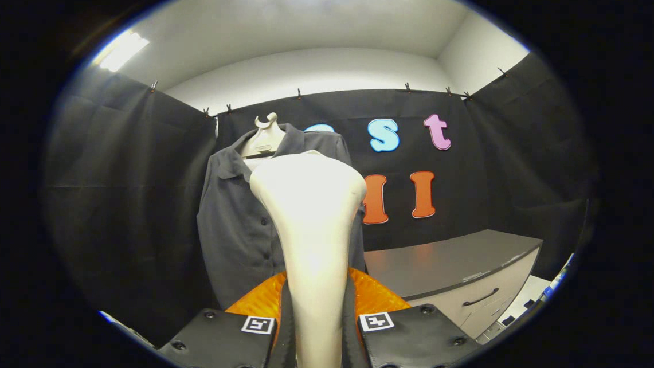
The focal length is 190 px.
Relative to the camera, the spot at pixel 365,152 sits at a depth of 116 centimetres.
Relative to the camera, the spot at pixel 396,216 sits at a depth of 110 centimetres.
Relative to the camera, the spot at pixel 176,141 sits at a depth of 86 centimetres.
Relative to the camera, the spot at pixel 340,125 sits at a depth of 120 centimetres.
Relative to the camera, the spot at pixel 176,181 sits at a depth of 83 centimetres.
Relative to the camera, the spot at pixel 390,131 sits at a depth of 116 centimetres.
